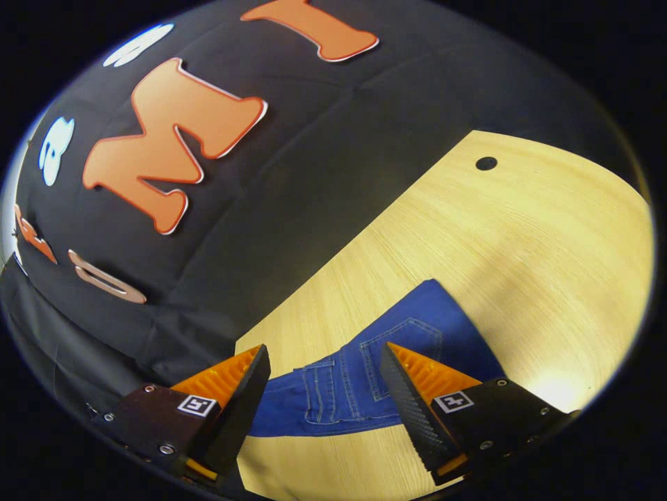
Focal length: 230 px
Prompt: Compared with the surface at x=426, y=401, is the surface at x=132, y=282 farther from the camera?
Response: yes

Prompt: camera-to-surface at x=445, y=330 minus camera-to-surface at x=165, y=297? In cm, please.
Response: -22cm

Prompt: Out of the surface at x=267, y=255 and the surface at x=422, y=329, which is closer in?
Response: the surface at x=422, y=329

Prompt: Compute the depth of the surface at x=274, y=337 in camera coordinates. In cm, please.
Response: 55cm

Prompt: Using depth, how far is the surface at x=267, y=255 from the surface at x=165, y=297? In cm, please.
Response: 32cm

